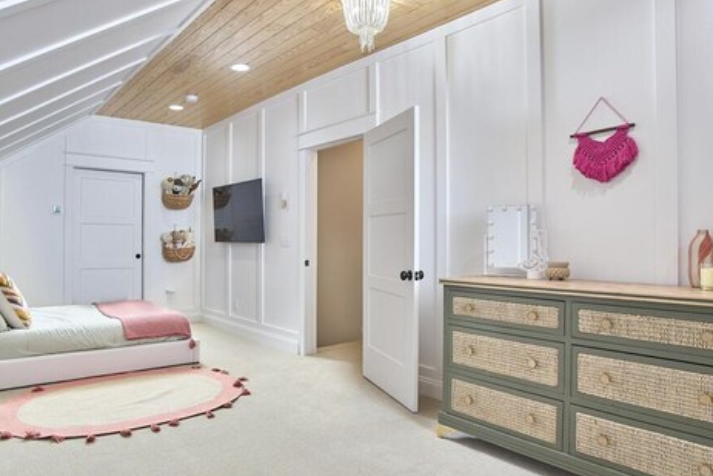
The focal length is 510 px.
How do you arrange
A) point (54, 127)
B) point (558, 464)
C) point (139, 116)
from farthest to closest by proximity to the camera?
point (139, 116), point (54, 127), point (558, 464)

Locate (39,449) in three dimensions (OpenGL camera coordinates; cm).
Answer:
(-171, -113, -263)

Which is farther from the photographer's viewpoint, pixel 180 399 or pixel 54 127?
pixel 54 127

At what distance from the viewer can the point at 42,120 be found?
160 inches

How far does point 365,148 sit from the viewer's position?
408 centimetres

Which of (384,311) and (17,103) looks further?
(384,311)

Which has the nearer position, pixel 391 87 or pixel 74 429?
pixel 74 429

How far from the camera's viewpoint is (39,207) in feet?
18.3

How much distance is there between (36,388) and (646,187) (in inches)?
163

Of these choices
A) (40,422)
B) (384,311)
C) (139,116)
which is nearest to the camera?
(40,422)

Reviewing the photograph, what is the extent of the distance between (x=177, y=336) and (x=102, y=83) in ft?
7.14

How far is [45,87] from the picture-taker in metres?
2.77

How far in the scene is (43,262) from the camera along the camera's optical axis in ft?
18.3

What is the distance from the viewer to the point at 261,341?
540 centimetres

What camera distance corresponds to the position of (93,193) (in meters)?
5.95

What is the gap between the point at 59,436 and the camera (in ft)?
9.05

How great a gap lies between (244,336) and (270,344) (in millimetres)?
581

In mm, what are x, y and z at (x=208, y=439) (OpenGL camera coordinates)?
(-832, -1128, -2814)

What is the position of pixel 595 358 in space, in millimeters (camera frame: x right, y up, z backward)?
(1069, -539, -2392)

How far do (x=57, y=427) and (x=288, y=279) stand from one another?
2561 mm

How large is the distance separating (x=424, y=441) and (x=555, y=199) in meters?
1.57

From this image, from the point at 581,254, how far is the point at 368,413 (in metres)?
1.62

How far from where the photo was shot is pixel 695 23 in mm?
2539
